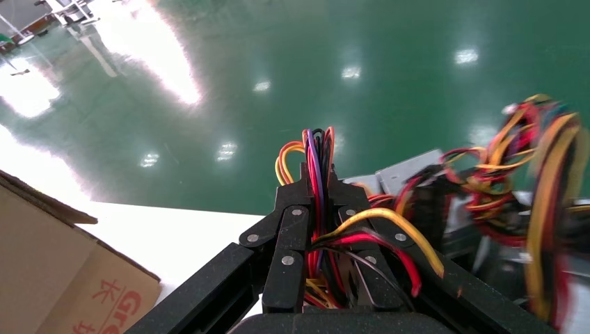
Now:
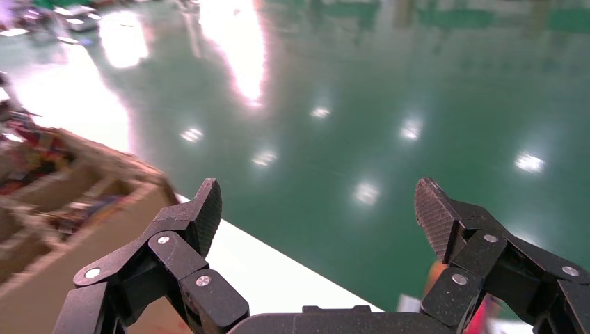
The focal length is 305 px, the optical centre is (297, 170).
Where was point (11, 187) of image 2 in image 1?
out of view
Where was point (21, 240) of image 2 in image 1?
out of view
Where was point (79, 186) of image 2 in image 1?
out of view
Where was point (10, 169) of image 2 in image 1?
out of view
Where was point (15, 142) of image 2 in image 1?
out of view
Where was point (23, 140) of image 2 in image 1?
out of view
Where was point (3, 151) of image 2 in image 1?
out of view
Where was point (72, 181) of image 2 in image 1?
out of view
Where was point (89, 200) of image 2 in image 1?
out of view
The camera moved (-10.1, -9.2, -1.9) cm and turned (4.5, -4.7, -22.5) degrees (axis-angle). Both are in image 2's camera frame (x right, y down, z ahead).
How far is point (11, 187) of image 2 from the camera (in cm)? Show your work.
Same point in image 1: out of view, so can't triangulate
Depth by eye ≈ 37.6 cm
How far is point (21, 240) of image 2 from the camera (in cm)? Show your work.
Same point in image 1: out of view, so can't triangulate
Depth by eye ≈ 30.5 cm
